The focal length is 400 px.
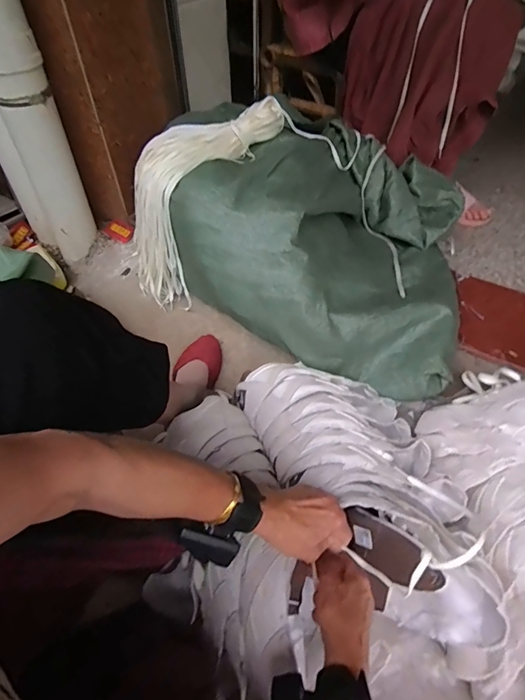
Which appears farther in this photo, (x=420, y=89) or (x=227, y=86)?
(x=227, y=86)

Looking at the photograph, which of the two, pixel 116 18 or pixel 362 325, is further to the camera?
pixel 116 18

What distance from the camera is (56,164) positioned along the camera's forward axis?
0.864 metres

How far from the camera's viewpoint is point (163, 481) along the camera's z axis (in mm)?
357

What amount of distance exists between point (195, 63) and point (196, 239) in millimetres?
745

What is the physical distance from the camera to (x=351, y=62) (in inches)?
35.99

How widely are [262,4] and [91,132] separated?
633 mm

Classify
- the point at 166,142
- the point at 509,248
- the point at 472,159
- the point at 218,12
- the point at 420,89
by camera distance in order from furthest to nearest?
the point at 472,159, the point at 218,12, the point at 509,248, the point at 420,89, the point at 166,142

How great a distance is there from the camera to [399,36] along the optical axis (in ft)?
2.769

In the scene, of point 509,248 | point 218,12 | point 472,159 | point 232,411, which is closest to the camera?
point 232,411

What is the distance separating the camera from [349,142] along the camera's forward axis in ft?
2.837

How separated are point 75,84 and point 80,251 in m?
0.415

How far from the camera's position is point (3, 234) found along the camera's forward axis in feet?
3.254

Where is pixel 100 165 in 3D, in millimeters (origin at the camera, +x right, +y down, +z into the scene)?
(-397, -452, 952)

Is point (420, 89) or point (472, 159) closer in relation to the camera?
point (420, 89)

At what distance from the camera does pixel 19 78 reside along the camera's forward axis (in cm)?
73.0

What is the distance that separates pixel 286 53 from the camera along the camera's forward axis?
104.8 cm

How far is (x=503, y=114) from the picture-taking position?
1.283m

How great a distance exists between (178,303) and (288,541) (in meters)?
0.600

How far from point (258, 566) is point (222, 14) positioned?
4.317 ft

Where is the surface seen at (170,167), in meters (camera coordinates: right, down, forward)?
(-0.168, -0.335, 0.713)

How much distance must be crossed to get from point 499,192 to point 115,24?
1040 millimetres

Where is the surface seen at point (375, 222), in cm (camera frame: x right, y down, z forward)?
(25.7, -29.1, 90.3)
